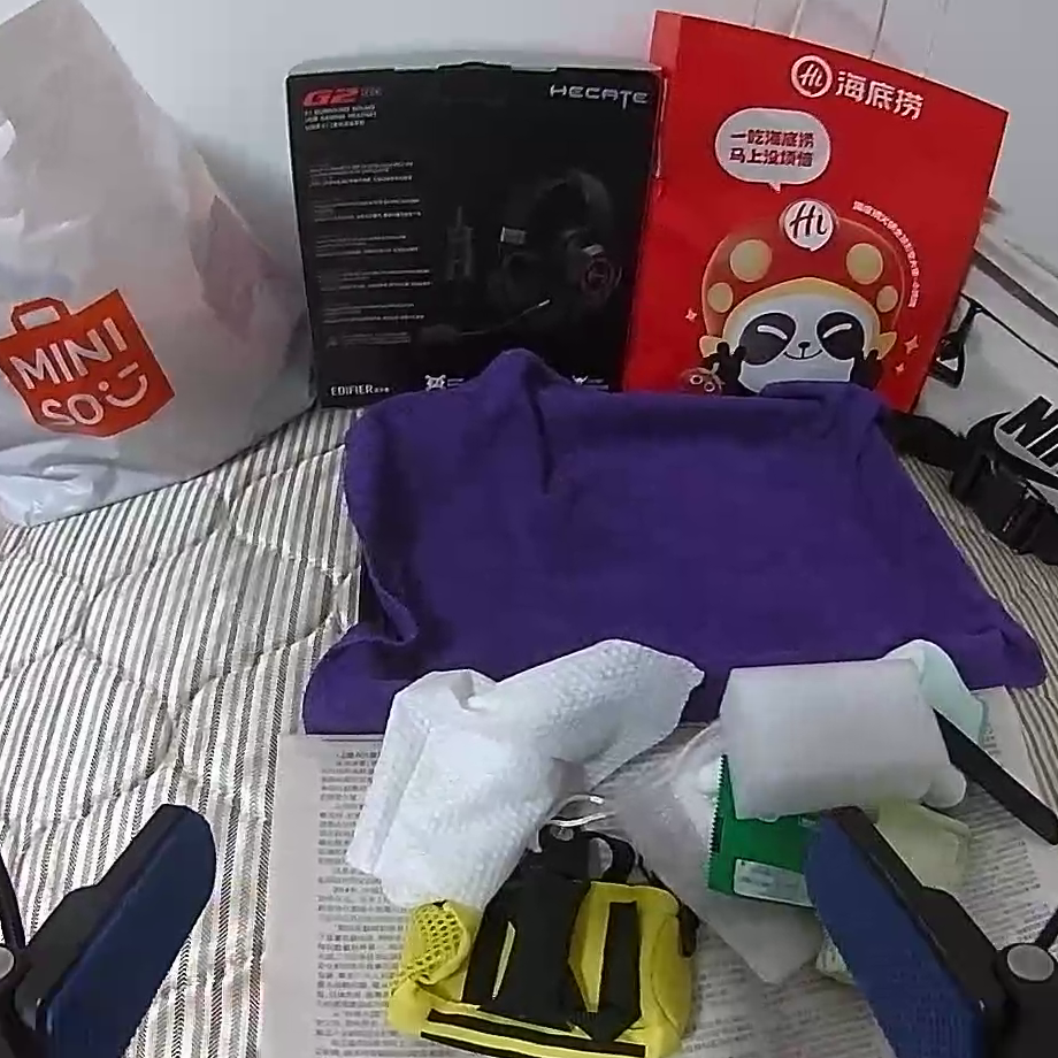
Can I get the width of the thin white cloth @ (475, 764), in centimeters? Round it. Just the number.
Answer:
7
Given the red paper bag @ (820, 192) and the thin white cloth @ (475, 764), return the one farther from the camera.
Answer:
red paper bag
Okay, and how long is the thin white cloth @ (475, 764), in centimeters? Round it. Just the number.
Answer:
12
